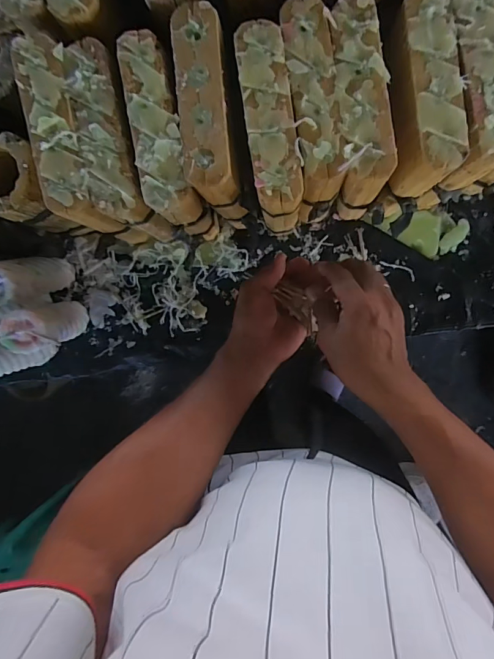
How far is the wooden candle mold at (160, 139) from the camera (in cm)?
39.8
